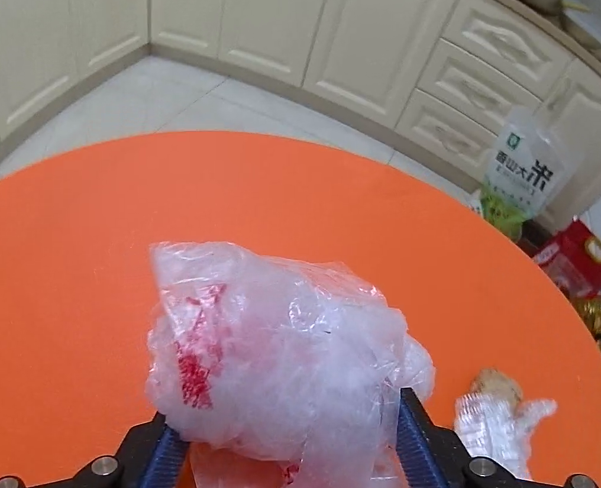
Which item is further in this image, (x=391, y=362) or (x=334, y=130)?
(x=334, y=130)

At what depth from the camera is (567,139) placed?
1.023 metres

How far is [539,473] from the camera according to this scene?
15.0 cm

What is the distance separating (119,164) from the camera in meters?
0.211

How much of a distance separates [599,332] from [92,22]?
2063mm

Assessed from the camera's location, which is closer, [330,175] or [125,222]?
[125,222]

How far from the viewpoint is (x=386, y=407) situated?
4.13 inches

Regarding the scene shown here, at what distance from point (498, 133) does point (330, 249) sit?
4.122ft

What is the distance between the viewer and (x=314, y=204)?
22.0 centimetres

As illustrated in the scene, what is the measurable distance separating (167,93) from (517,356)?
1.612 metres

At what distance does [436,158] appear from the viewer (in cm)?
138.2

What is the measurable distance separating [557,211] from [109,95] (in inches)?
74.55

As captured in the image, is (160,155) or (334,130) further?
(334,130)

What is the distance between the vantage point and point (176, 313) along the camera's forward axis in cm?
10.5

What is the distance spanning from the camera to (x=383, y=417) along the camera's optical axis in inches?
4.09

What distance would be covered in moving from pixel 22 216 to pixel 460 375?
0.264m

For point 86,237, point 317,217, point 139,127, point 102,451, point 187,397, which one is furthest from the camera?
point 139,127

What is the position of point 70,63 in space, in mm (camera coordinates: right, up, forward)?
(-934, 794, 1213)

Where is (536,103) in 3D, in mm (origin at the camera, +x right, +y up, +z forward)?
(780, 503, 1012)

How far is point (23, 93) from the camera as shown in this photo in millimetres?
1070

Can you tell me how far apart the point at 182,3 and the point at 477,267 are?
1667 millimetres

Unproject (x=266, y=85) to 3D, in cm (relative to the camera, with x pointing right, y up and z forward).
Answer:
(-14.1, 69.0, 151.5)

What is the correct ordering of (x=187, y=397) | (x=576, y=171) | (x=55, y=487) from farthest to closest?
(x=576, y=171), (x=187, y=397), (x=55, y=487)
